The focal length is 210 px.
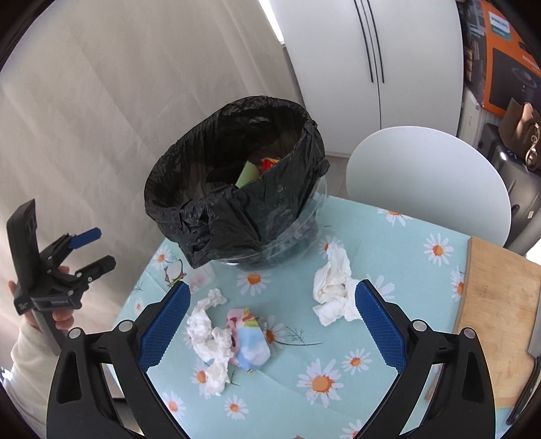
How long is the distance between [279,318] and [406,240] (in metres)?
0.228

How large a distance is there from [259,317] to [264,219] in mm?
170

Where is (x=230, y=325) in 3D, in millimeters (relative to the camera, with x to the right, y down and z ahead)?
(-55, 141, 264)

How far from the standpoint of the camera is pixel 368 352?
20.9 cm

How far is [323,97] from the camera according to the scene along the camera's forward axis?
43.31 inches

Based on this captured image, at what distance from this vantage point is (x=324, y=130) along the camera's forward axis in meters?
1.327

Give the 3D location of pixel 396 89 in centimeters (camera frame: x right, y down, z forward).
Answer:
(68.3, -72.7, 79.1)

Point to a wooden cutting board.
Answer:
(497, 311)

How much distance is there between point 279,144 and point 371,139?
0.196 meters

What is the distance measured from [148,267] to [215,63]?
2.496 ft

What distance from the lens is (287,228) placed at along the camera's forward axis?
225 mm

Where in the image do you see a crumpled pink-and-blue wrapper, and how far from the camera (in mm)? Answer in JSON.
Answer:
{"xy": [250, 341], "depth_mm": 234}

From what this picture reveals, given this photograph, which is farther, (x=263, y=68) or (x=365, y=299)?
(x=263, y=68)

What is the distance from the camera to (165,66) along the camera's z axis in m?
0.469

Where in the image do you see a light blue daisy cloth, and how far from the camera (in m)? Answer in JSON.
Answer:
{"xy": [372, 257], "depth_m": 0.281}

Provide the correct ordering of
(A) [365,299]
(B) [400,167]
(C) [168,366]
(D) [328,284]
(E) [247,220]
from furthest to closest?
1. (B) [400,167]
2. (C) [168,366]
3. (D) [328,284]
4. (E) [247,220]
5. (A) [365,299]

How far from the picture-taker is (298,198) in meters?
0.200

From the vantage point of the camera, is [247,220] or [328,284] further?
[328,284]

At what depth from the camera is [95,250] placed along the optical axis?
458 mm

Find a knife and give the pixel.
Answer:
(534,338)

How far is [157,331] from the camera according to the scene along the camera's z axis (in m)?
0.070
